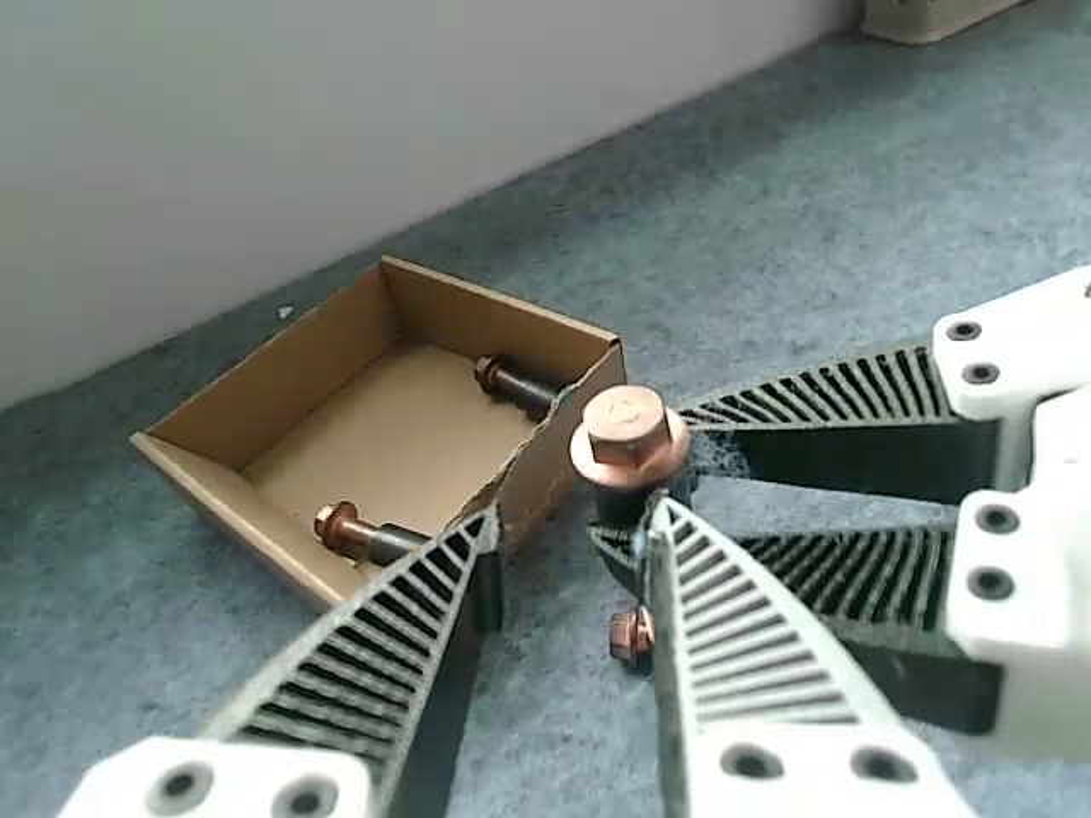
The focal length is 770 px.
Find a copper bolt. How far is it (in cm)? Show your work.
Pixel: (631, 626)
Endpoints: (632, 609), (632, 668)
Apparent size = 668 - 609 = 59 px
Actual size ~ 2.0 cm
Distance from the camera = focal length * actual size / apparent size = 770 * 2.0 / 59 = 26.1 cm
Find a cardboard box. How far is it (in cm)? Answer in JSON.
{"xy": [362, 408], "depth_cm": 37.6}
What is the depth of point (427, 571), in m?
0.112
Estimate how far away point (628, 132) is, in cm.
54.4
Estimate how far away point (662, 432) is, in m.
0.127
